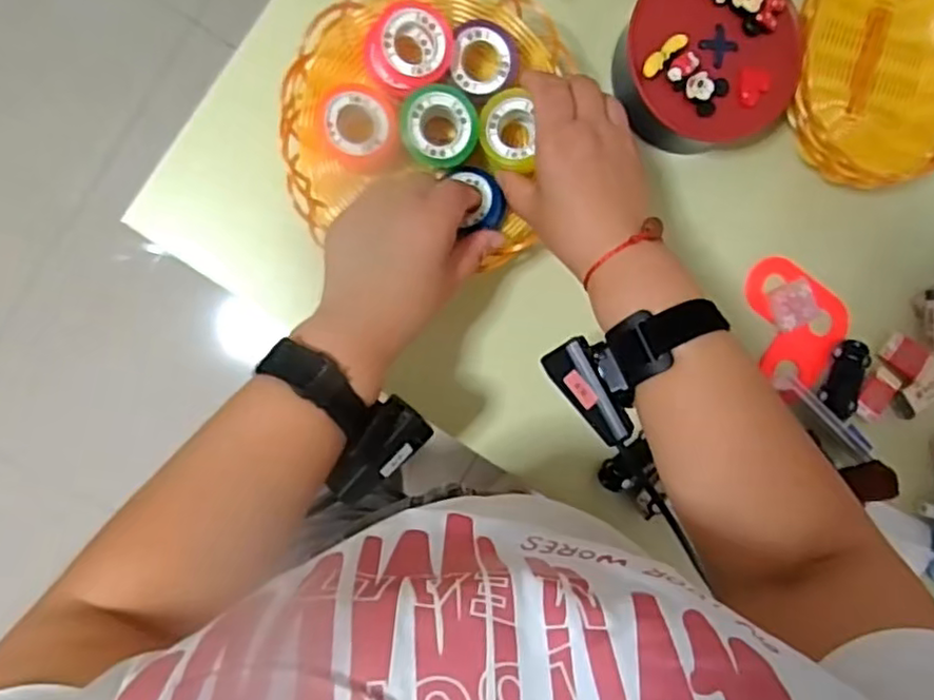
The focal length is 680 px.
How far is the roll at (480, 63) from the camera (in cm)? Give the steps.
Endpoints: (484, 20), (484, 97)
Real span ~ 5.1 cm
Apparent span = 97 - 20 = 77 px
Distance = focal length * real span / apparent span = 680 * 5.1 / 77 = 45.0 cm
